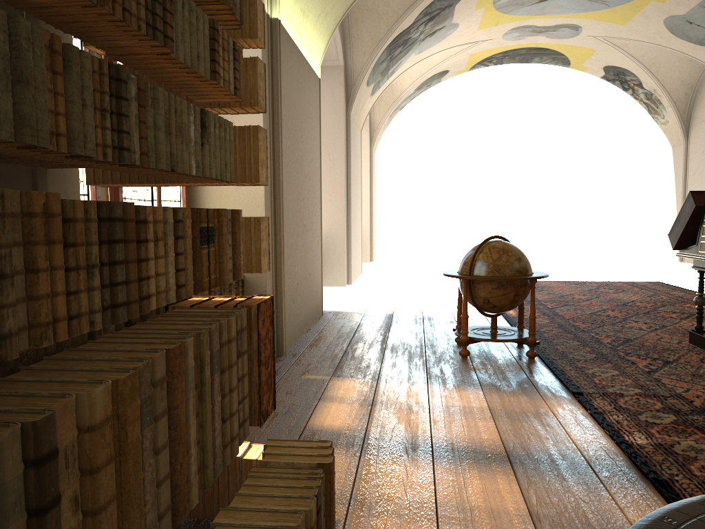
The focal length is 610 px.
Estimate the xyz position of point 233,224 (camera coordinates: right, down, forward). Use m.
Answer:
(-0.49, -0.21, 2.53)

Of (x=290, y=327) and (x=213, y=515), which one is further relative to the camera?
(x=290, y=327)

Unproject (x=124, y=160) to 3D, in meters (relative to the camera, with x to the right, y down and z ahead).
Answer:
(-0.63, -0.32, 1.70)

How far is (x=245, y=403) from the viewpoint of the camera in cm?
270

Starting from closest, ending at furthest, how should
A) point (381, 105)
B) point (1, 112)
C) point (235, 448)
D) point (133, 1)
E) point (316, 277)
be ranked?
point (1, 112) < point (133, 1) < point (235, 448) < point (316, 277) < point (381, 105)

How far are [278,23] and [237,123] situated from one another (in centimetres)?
134

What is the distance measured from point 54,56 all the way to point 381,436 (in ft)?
12.6

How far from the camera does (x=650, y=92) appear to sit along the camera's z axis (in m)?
21.6

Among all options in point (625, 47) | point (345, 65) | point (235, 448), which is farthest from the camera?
point (625, 47)

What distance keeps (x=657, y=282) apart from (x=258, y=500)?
48.9ft

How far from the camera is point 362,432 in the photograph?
4.78 meters

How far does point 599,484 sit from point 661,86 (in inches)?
811

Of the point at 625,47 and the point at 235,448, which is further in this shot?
the point at 625,47

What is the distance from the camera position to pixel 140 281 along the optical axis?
164cm

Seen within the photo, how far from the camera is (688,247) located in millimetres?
7641

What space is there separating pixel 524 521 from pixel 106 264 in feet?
9.22

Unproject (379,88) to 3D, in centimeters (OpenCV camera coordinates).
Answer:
(75, -533, 1731)

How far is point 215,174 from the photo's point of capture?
7.96 feet

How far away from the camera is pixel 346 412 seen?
5250 mm

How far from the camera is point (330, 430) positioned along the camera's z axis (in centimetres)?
483

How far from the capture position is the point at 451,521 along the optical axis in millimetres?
3379

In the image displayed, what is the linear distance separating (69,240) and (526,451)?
3.81 meters

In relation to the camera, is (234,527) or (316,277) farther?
(316,277)
